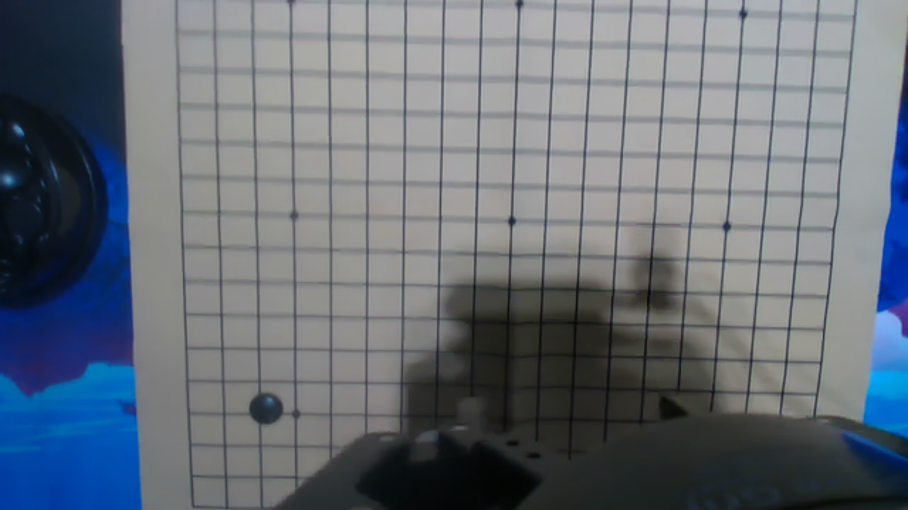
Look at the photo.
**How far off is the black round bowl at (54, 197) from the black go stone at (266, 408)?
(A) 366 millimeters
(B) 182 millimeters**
(B) 182 millimeters

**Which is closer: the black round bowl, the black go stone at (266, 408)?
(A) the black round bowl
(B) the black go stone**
(A) the black round bowl

